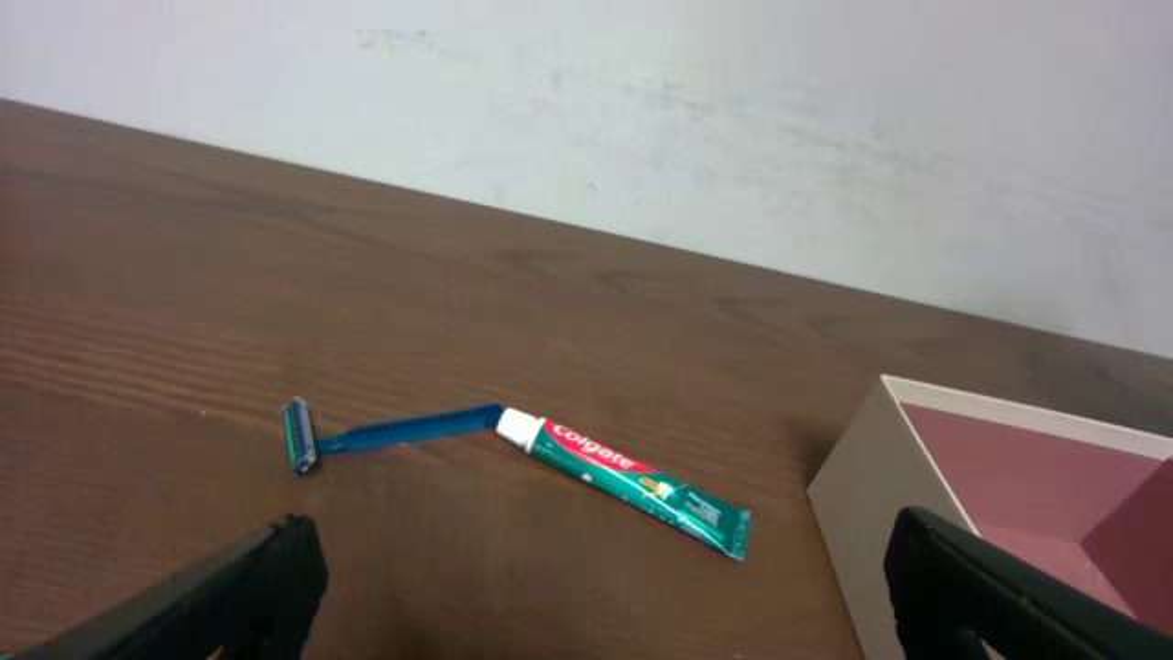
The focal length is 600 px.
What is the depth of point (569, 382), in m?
0.40
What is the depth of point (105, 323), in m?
0.34
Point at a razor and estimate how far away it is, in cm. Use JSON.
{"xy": [396, 431], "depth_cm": 32.3}
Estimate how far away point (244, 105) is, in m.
0.56
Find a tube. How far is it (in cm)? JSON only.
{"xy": [715, 521], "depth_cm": 31.3}
